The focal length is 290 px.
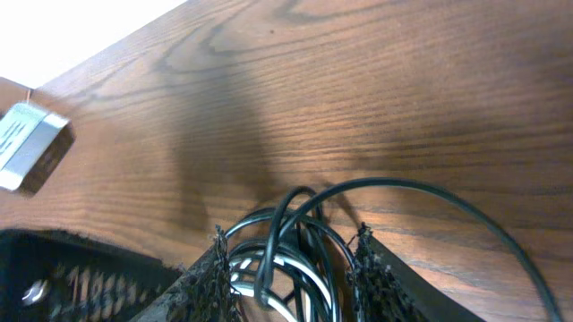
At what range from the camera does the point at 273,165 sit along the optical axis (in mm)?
249

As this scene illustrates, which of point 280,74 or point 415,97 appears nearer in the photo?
point 415,97

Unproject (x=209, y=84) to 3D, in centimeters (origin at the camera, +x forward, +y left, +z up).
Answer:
(32.9, 8.5, 8.5)

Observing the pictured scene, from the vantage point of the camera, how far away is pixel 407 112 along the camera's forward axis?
0.659 ft

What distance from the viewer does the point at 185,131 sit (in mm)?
327

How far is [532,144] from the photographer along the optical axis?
15.9cm

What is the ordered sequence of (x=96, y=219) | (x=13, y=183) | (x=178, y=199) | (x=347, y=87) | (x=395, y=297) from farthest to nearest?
1. (x=96, y=219)
2. (x=178, y=199)
3. (x=347, y=87)
4. (x=13, y=183)
5. (x=395, y=297)

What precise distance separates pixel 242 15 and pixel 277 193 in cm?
22.1

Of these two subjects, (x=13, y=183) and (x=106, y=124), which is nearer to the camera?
(x=13, y=183)

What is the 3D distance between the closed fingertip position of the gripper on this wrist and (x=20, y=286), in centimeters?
9.5

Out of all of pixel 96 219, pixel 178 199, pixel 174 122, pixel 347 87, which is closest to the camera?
pixel 347 87

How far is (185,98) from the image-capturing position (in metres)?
0.35

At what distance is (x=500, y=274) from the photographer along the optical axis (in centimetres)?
15.0

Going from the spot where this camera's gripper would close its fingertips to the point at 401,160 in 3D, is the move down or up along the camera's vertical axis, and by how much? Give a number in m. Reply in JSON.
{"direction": "up", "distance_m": 0.034}

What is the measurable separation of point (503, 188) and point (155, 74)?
40.9cm

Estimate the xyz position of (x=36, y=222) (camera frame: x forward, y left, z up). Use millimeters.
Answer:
(470, 404, -102)

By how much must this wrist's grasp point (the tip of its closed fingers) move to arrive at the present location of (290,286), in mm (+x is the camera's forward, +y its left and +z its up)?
(113, -5, -56)

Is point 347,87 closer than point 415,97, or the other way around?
point 415,97

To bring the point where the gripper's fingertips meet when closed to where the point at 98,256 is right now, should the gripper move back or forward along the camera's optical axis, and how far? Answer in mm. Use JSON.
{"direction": "forward", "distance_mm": 27}

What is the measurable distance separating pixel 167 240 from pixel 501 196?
0.28 metres

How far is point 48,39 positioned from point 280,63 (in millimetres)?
506

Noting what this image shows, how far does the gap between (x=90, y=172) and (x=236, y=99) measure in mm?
275

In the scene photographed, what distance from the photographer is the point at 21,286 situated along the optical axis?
0.10 meters

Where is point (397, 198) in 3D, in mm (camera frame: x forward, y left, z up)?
(188, -74, -25)

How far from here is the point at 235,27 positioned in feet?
1.10

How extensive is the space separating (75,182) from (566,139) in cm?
54.7

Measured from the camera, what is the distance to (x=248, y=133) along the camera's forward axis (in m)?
0.28
